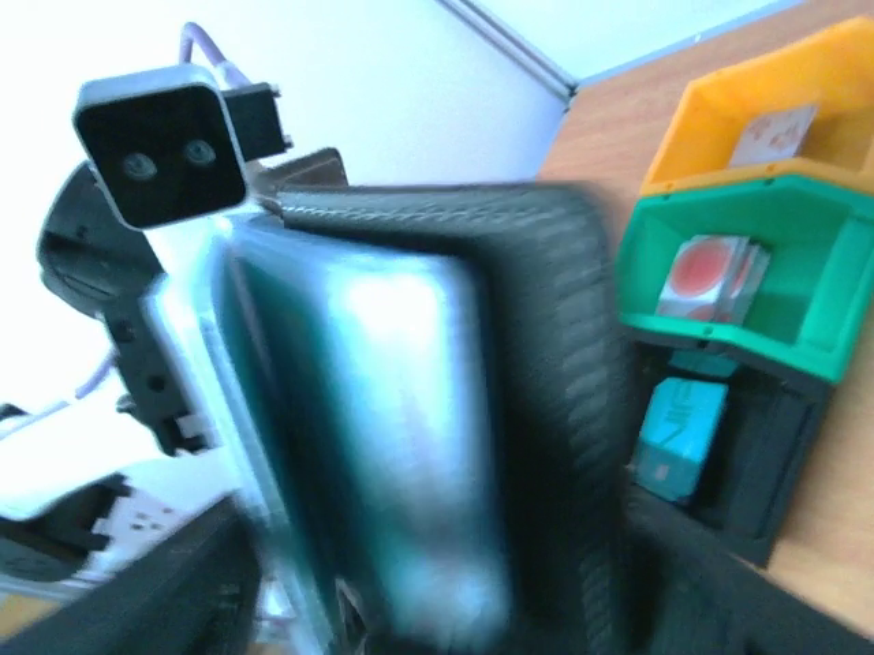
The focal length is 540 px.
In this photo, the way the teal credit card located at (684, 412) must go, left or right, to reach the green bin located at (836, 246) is right.
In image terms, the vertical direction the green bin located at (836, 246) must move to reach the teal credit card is down.
